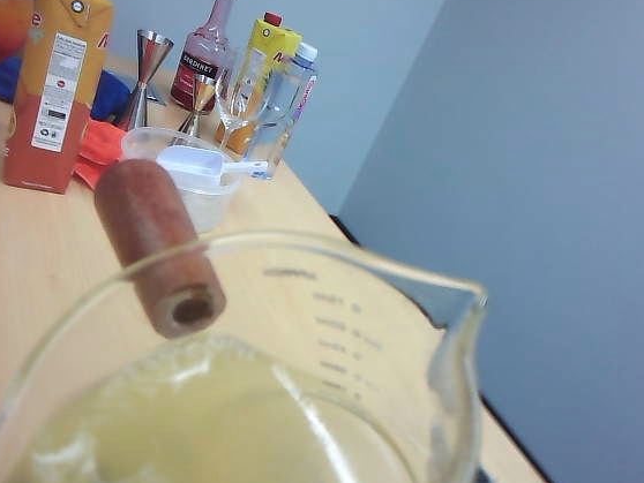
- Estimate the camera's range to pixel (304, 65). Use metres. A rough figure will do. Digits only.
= 0.8
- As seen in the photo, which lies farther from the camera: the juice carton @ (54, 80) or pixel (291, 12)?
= pixel (291, 12)
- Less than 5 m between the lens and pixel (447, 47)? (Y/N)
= Y
